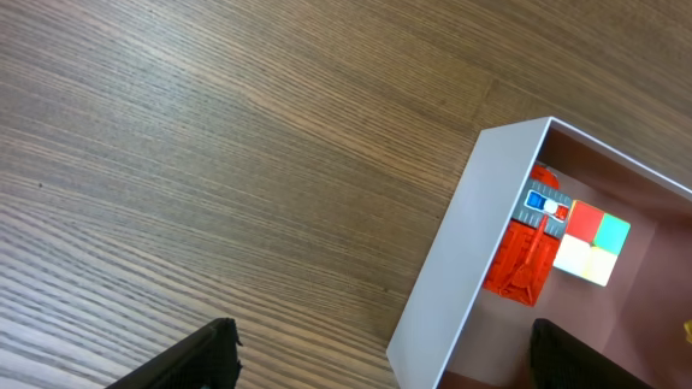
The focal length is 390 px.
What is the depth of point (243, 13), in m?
0.27
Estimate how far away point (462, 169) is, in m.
0.30
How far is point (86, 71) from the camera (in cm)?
25.2
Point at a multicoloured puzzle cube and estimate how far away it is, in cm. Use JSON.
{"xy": [597, 230], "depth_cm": 27.1}
